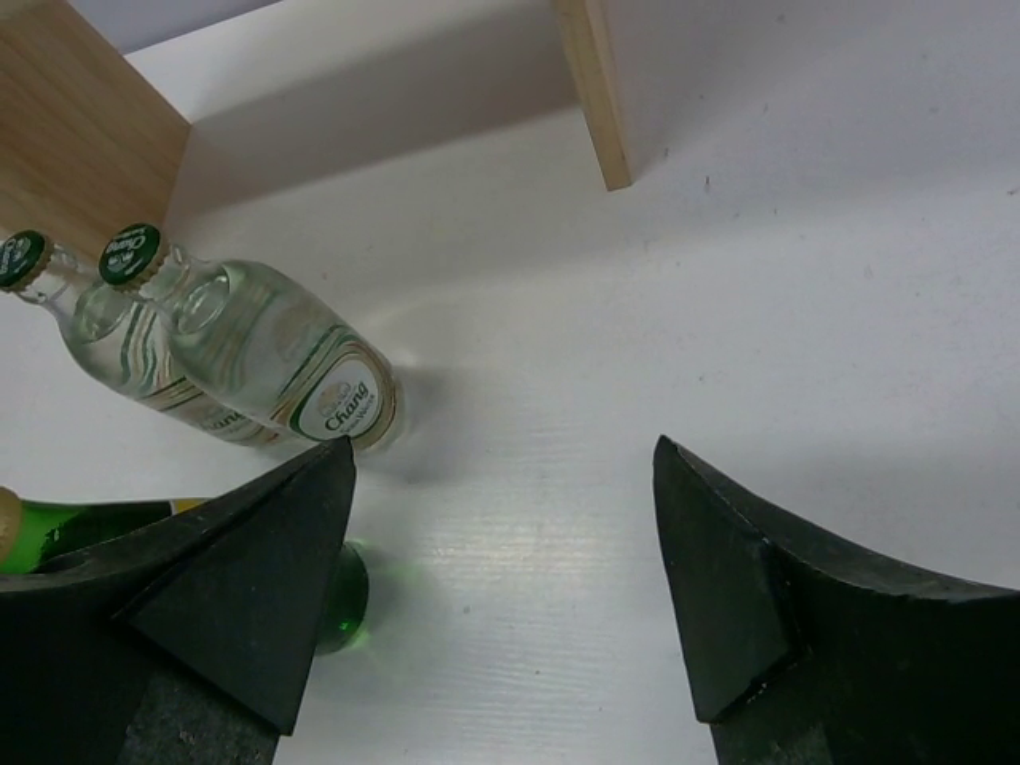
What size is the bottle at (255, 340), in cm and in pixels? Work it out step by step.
Physical size ≈ 17.0 cm
Edges: (110, 243), (395, 433)
Apparent size = √((395 - 110)² + (433 - 243)²) = 343 px
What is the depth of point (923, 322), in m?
0.287
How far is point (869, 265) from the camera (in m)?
0.306
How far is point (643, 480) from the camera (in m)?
0.302
